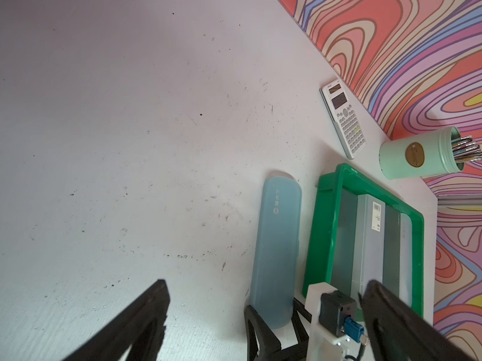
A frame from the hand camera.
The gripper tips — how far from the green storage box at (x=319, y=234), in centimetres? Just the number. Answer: 29.0
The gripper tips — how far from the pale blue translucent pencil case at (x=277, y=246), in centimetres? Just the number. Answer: 23.7
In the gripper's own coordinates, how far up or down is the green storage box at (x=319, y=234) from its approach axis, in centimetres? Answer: down 16.2
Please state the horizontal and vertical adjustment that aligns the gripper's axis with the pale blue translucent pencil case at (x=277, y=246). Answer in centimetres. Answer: right 2.0, down 15.2
